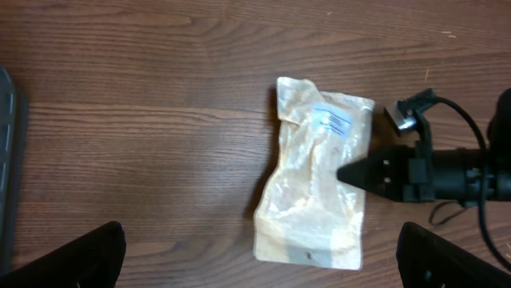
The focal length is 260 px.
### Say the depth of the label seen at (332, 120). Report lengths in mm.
320 mm.

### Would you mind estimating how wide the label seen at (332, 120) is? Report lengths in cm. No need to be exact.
3 cm.

